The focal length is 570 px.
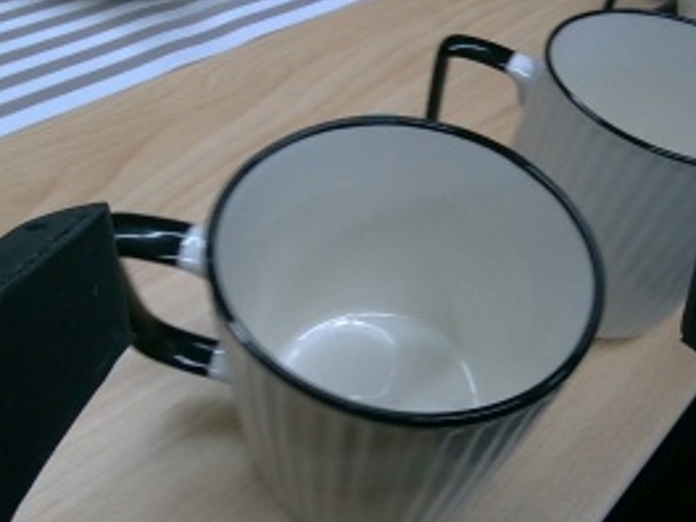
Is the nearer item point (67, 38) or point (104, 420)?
point (104, 420)

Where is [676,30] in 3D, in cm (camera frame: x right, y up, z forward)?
(11.6, 8.1, 19.3)

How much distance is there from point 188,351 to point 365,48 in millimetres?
246

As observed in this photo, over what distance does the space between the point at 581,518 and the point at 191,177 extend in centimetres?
21.9

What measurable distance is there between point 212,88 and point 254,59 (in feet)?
0.12

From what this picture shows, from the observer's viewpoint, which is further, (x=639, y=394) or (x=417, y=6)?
(x=417, y=6)

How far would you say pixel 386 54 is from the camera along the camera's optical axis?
359mm

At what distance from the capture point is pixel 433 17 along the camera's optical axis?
0.39m

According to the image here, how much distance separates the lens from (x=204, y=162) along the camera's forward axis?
0.944ft

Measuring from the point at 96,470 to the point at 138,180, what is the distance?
0.14 metres

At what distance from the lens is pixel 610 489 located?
0.653 feet

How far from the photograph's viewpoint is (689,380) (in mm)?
227

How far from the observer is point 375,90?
333 millimetres

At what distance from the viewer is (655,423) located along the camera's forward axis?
0.705 feet

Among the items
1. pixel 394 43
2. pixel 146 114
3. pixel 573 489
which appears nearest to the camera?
pixel 573 489

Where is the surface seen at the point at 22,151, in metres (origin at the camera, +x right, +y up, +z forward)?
(-0.160, 0.054, 0.285)

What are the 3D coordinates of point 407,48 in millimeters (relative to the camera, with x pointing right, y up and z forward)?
(38, 137, 363)

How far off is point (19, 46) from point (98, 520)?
0.29m

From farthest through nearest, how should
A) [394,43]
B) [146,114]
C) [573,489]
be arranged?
[394,43]
[146,114]
[573,489]

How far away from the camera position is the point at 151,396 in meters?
0.21

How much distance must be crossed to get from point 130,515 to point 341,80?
25.0 cm

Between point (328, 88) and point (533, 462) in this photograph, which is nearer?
point (533, 462)

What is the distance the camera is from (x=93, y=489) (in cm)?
19.2
